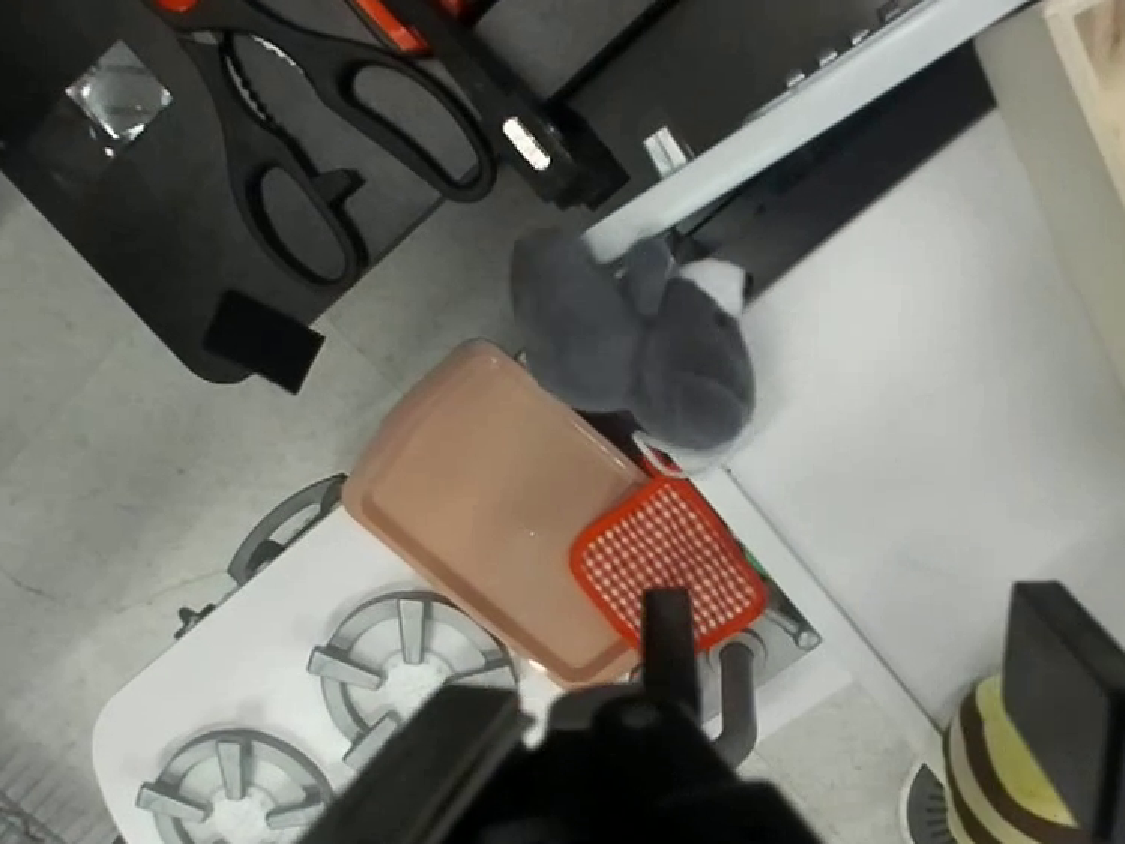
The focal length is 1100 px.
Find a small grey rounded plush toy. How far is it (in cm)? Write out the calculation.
Pixel: (633, 340)
Opposite edges: (625, 410), (642, 245)
Span in the image = sqrt((642 - 625)**2 + (410 - 245)**2) = 166 px
Physical span ~ 3.8 cm
Distance = focal length * physical span / span in the image = 1100 * 3.8 / 166 = 25.2 cm
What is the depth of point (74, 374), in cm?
118.1
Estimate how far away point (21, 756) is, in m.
1.351
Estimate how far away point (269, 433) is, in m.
1.194
